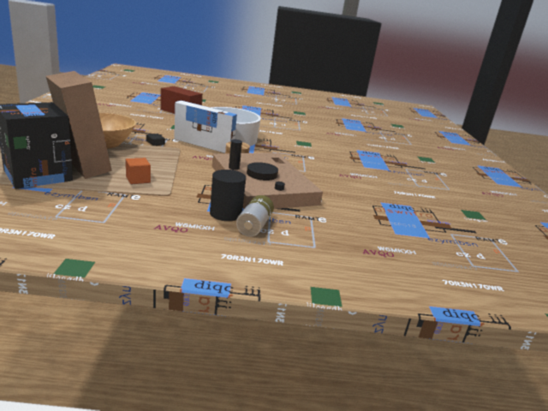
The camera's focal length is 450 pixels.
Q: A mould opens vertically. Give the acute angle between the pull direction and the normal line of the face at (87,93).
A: 90°.
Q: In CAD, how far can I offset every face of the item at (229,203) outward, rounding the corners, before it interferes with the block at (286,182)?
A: 0.7 cm.
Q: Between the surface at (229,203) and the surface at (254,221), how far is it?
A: 5.0 cm.
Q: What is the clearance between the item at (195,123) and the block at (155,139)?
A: 3.1 cm.
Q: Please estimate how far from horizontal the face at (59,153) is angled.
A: 90°.
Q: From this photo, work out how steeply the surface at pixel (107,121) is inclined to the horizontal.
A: 60°.
